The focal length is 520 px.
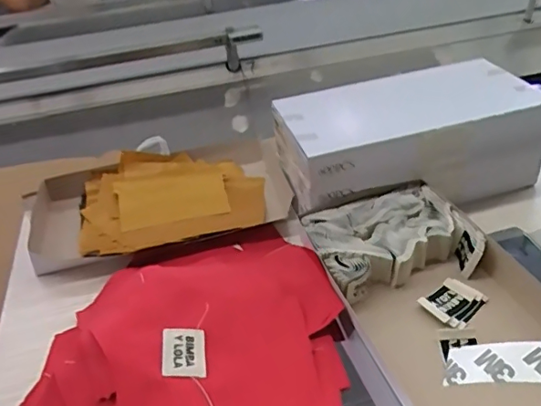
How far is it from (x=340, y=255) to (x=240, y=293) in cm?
10.8

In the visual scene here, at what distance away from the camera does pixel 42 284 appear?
0.608 metres

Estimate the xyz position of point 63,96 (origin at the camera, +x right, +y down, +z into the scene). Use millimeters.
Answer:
(-427, -220, 1089)

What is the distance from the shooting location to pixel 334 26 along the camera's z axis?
1273 millimetres

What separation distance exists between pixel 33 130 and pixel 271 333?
758 millimetres

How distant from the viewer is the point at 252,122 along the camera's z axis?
111.4 cm

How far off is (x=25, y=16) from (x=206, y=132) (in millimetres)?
706

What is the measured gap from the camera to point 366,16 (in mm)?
1397

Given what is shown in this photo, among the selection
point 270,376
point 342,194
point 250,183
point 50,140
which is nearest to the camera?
point 270,376

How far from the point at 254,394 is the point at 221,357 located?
0.044 m

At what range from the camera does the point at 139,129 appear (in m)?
1.072

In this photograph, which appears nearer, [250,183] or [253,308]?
[253,308]

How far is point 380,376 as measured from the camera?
1.547ft

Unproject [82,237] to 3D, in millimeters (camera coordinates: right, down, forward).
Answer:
(-232, 43, 650)

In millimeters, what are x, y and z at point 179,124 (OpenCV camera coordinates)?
(-187, -161, 1075)

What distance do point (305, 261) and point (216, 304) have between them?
11.6 centimetres

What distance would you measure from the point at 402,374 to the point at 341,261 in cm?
12.1

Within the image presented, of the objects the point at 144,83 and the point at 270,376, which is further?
the point at 144,83

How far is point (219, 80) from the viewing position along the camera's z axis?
1.193 meters

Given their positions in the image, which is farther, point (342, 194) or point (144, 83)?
point (144, 83)

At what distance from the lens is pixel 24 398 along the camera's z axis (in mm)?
480

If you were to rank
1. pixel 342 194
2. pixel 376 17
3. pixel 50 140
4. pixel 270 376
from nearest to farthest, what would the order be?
1. pixel 270 376
2. pixel 342 194
3. pixel 50 140
4. pixel 376 17

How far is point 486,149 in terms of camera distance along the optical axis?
0.600 meters
